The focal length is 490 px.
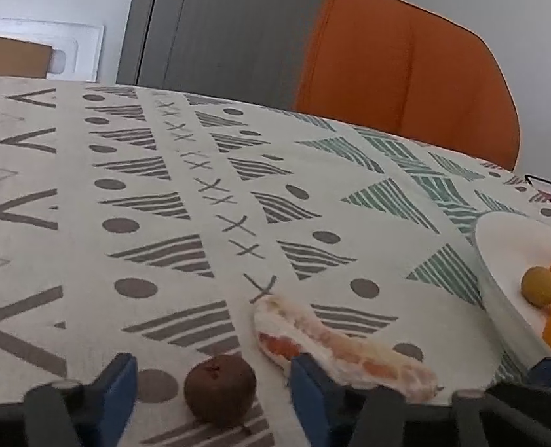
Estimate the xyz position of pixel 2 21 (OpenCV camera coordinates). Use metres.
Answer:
(-0.855, -0.673, 1.296)

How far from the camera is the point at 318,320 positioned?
22.9 cm

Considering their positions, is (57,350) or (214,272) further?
(214,272)

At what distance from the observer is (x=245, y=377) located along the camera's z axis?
0.531 ft

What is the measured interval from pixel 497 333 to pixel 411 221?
0.368ft

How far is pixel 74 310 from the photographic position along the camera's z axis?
0.587 feet

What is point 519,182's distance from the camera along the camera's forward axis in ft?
1.777

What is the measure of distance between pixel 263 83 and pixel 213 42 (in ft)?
0.785

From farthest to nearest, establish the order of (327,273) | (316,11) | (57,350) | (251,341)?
1. (316,11)
2. (327,273)
3. (251,341)
4. (57,350)

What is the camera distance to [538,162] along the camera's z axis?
107.1 centimetres

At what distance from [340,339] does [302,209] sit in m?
0.132

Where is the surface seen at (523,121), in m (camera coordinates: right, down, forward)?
(0.642, -0.264, 1.117)

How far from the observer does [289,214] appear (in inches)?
11.89

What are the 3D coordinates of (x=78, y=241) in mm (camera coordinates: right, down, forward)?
(-92, 8, 217)

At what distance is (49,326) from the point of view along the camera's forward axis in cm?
16.8

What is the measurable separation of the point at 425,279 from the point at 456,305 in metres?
0.025

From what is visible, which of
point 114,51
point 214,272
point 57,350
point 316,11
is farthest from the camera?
point 316,11

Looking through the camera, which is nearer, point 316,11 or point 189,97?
point 189,97

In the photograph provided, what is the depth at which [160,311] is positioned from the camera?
0.195 meters

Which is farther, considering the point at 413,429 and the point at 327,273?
the point at 327,273

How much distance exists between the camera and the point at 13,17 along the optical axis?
51.56 inches

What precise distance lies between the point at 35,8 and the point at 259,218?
145.6 cm

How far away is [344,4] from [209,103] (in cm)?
38.7
